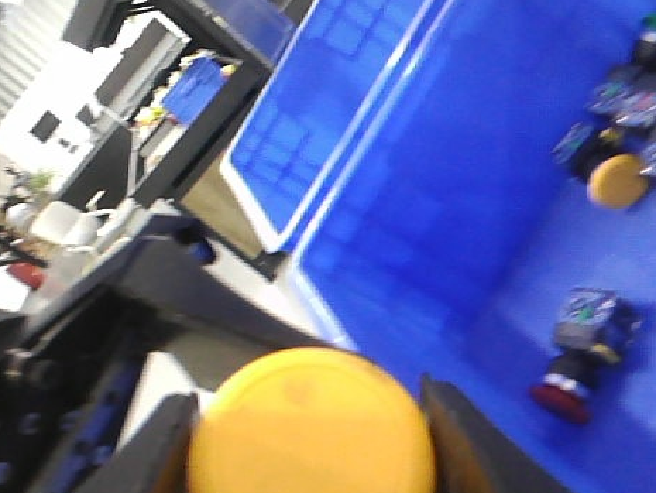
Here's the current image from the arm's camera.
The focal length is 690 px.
Compare the depth of pixel (x=239, y=143) and pixel (x=181, y=456). Which is farther?
(A) pixel (x=181, y=456)
(B) pixel (x=239, y=143)
Answer:
B
Depth estimate for pixel (x=189, y=277), please.
(A) 311 millimeters
(B) 174 millimeters
Answer:
B
Measure the straight-line distance from pixel (x=439, y=205) to pixel (x=285, y=399).
(A) 212 millimeters
(B) 446 millimeters
Answer:
B
Guess how far pixel (x=419, y=252) is from the lens.
(A) 1551 millimeters
(B) 540 millimeters
(C) 1091 millimeters
(D) 768 millimeters
Answer:
B
Depth to pixel (x=436, y=459), please.
(A) 102 millimeters
(B) 215 millimeters
Answer:
A
depth of pixel (x=439, y=205)
(A) 533 millimeters
(B) 814 millimeters
Answer:
A
